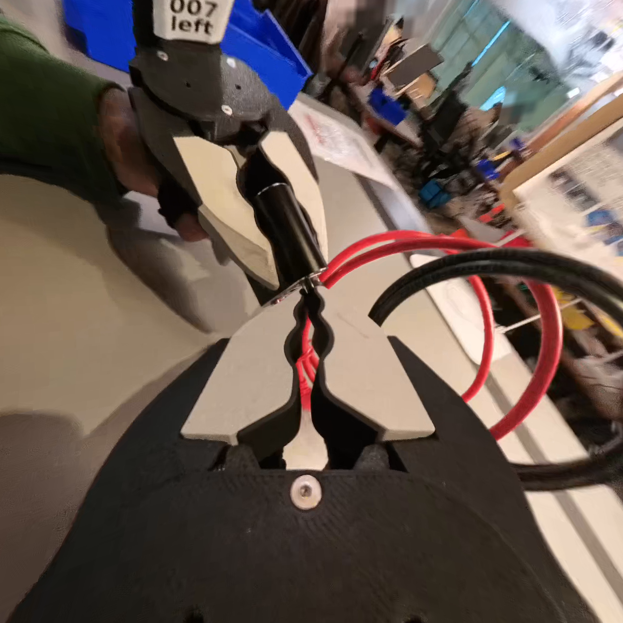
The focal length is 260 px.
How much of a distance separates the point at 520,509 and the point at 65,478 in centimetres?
19.6

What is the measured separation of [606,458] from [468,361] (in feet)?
1.171

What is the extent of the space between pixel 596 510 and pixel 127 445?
60.4cm

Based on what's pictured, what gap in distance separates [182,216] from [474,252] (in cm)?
15.4

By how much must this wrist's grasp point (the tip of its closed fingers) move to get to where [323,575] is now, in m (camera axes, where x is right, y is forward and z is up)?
(0.003, -0.104, -0.049)

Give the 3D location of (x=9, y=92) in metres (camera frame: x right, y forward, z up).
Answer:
(-0.184, 0.160, 0.134)

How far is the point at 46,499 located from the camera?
13.0cm

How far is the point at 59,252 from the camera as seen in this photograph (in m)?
0.190

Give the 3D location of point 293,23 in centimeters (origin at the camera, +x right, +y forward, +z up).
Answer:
(-11.7, 167.5, 184.6)

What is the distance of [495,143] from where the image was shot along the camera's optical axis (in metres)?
3.064

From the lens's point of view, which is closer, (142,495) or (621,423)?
(142,495)

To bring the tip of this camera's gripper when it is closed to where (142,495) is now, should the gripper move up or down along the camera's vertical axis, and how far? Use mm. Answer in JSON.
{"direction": "down", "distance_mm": 46}

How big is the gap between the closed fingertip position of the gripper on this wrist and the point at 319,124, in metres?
0.645

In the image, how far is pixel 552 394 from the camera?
1421 mm

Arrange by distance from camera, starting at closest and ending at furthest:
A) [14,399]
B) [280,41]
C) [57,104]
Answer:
[14,399] < [57,104] < [280,41]

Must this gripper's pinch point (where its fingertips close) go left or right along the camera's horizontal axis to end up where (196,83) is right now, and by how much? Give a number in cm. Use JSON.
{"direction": "left", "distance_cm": 6.4}

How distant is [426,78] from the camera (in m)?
3.969

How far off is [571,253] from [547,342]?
1.452 feet

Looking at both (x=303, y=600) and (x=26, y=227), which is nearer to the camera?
(x=303, y=600)

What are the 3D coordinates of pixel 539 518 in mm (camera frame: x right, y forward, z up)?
(265, 304, -241)

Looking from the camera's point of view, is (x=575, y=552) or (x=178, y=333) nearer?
(x=178, y=333)

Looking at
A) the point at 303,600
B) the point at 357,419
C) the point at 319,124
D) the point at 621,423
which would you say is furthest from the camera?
the point at 621,423

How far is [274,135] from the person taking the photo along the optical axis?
16.4cm

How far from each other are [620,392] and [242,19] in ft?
6.976

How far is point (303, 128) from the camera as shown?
1.804 ft

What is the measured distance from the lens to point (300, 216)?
0.462 ft

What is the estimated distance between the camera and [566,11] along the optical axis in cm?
437.2
